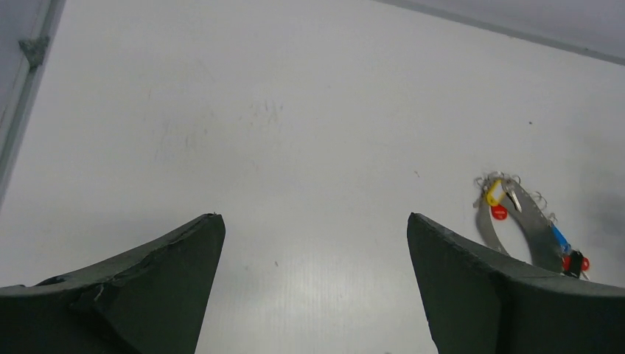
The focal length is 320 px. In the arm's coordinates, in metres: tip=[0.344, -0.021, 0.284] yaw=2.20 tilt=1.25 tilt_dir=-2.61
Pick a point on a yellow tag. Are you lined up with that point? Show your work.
Yellow tag: at (495, 195)
Spot straight below the gripper: (254, 269)
Offset right in the picture ≈ 0.351 m
Offset up in the picture ≈ 0.118 m
Picture right, in the arm's axes = (cos(yaw), sin(yaw)) = (cos(2.20), sin(2.20)) = (-0.589, 0.808)
Picture up, in the arm's axes = (-sin(yaw), cos(yaw)) = (-0.808, -0.589)
Move = offset right × picture right + offset up × picture up = 0.351 × (-0.589, 0.808) + 0.118 × (-0.808, -0.589) = (-0.302, 0.214) m
Target = tip + move = (0.344, -0.021) + (-0.302, 0.214) = (0.042, 0.193) m
Distance to move = √((-0.302)² + 0.214²) = 0.370 m
Lined up (within 0.02 m)? 0.370 ≥ 0.02, so no
